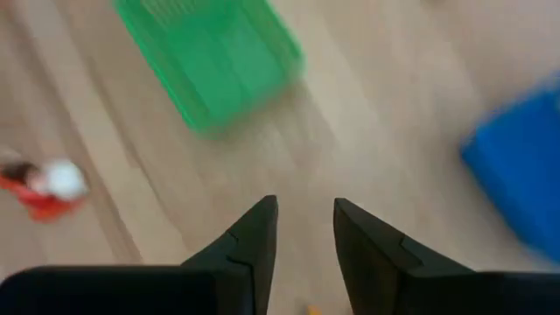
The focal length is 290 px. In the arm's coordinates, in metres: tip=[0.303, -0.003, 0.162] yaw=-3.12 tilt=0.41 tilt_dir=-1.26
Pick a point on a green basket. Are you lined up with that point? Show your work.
Green basket: pixel (222, 52)
Going straight down, the gripper lands at: (314, 184)
Gap right in the picture ≈ -0.093 m
Gap up in the picture ≈ 0.135 m
Picture right, in the arm's axes = (cos(yaw), sin(yaw)) = (cos(-3.12), sin(-3.12)) = (-1.000, -0.022)
Picture up, in the arm's axes = (-sin(yaw), cos(yaw)) = (0.022, -1.000)
Move = gap right × picture right + gap up × picture up = -0.093 × (-1.000, -0.022) + 0.135 × (0.022, -1.000) = (0.096, -0.133) m
Goal = tip + move = (0.303, -0.003) + (0.096, -0.133) = (0.399, -0.136) m
Length of the move = √(0.096² + (-0.133)²) = 0.164 m
Lined up (within 0.02 m)? 0.164 ≥ 0.02, so no
